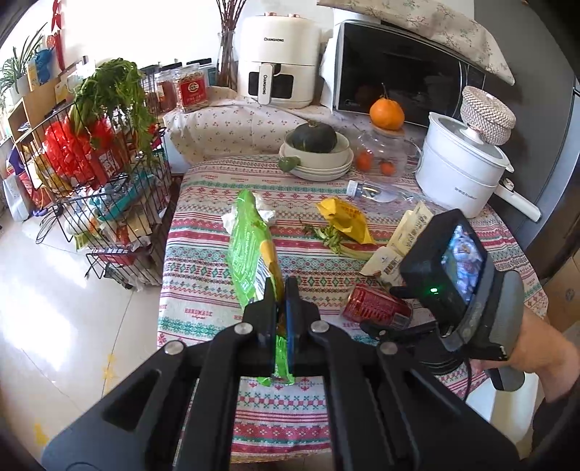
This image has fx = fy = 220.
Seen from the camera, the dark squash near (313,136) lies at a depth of 43.9 cm.
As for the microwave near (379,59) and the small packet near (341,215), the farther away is the microwave.
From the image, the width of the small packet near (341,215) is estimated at 4.7 cm.
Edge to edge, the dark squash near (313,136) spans 9.8 cm.
